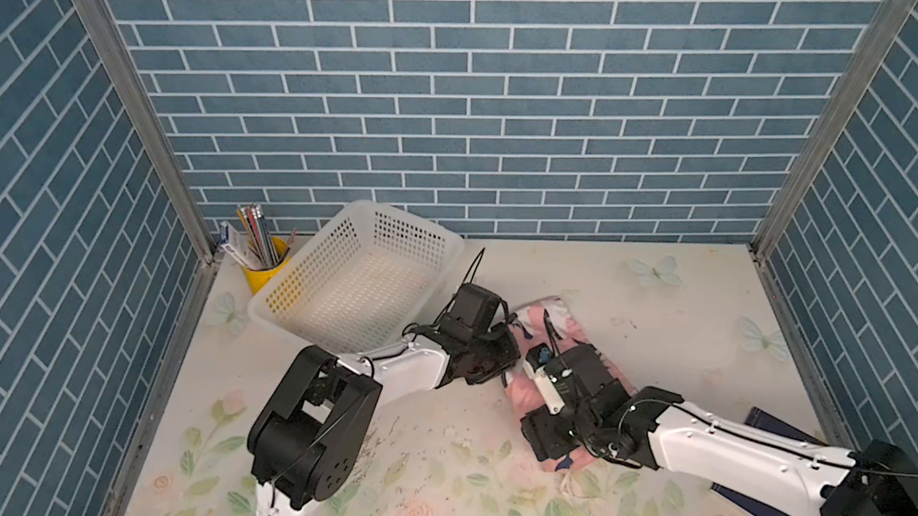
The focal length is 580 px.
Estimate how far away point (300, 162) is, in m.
1.11
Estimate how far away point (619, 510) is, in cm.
88.4
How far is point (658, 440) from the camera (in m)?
0.60
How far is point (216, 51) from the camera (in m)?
0.94
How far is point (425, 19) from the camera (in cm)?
90.0
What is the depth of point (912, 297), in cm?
85.8
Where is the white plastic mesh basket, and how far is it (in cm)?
(372, 280), 116.8 cm
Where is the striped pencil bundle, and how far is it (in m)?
(268, 252), 1.070 m
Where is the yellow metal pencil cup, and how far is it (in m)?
(256, 282), 1.059 m
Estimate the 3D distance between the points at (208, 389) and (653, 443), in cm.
75.8
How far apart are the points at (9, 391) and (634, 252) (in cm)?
108.1
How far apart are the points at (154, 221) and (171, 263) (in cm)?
9.9
